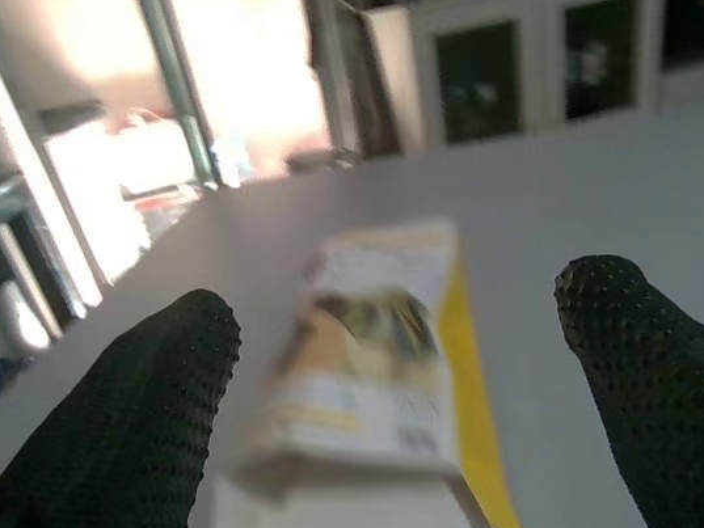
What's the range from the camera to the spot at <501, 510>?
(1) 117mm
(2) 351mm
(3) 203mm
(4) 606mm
3
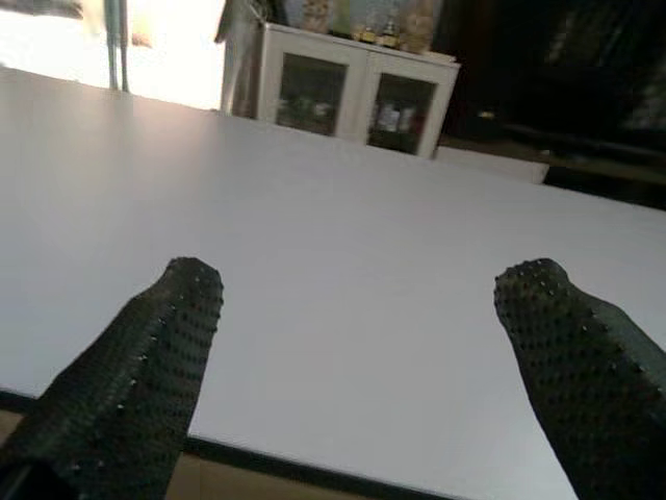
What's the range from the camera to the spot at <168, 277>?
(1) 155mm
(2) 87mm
2
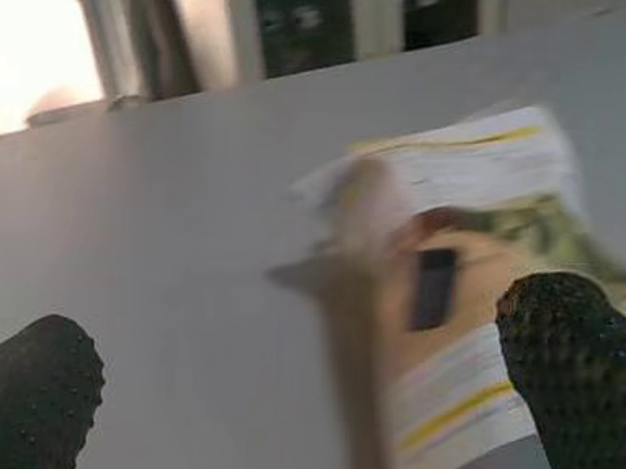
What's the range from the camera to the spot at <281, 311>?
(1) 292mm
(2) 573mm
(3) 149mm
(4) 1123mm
1
